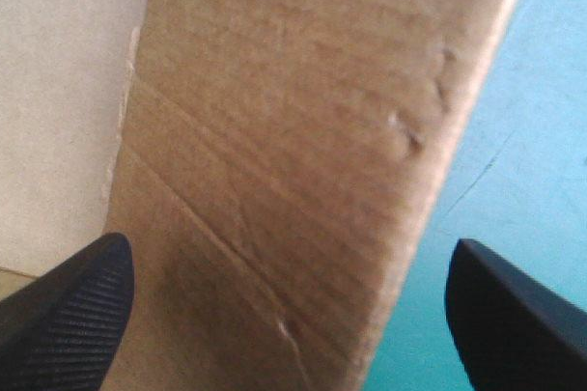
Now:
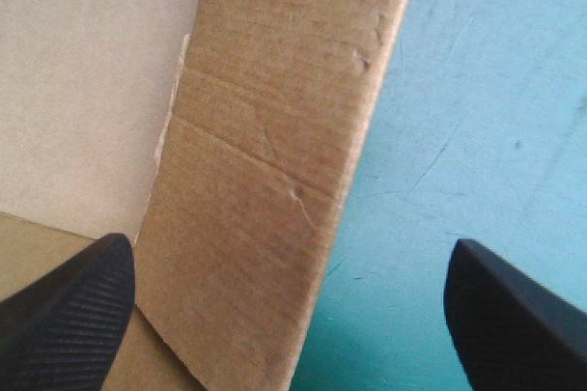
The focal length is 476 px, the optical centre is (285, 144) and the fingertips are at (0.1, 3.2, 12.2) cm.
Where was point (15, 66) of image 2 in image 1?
out of view
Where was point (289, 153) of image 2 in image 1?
[276, 258]
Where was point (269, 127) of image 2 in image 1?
[247, 205]
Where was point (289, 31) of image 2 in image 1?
[277, 52]
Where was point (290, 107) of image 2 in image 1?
[279, 183]
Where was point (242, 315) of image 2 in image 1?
out of view
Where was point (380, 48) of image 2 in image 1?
[445, 118]
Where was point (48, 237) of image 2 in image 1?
out of view
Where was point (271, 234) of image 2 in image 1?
[250, 379]
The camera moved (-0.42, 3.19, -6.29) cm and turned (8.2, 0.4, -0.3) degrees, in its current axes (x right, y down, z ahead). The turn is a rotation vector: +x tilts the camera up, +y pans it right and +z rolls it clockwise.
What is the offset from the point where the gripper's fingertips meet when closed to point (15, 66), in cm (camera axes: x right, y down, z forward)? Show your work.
Same point in image 1: out of view, so can't triangulate
Depth ≈ 23.7 cm
Right of the camera = (x - centre x) * depth / focal length = (15 - 285) * 23.7 / 476 = -13.4 cm
Down from the camera = (y - centre y) * depth / focal length = (66 - 144) * 23.7 / 476 = -3.9 cm
Offset = (right, down, depth) - fingertips = (-13.4, -3.9, 23.7) - (0.1, 3.2, 12.2) = (-13.5, -7.1, 11.5) cm
Between the fingers? no
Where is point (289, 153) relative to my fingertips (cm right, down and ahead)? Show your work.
Same point in image 1: (276, 258)
Lens distortion: small
Corrected for the turn = (276, 258) rotated by (-8.2, -0.4, 0.3) degrees = (271, 333)
Disparity in y = 333 - 153 = 180 px
Pixels from centre = 333 - 144 = 189 px
Depth = (focal length * move down - pixels from centre * move ahead) / disparity = (476 * 3.19 - 189 * (-6.29)) / 180 = (1518.44 - (-1188.81)) / 180 = 2707.25 / 180 = 15.0 cm
Right of the camera = (x - centre x) * depth / focal length = (289 - 285) * 15.0 / 476 = 0.1 cm
Down from the camera = (y - centre y) * depth / focal length = (153 - 144) * 15.0 / 476 = 0.3 cm
Offset = (right, down, depth) - fingertips = (0.1, 0.3, 15.0) - (0.1, 3.2, 12.2) = (0.0, -2.9, 2.8) cm
Between the fingers? no
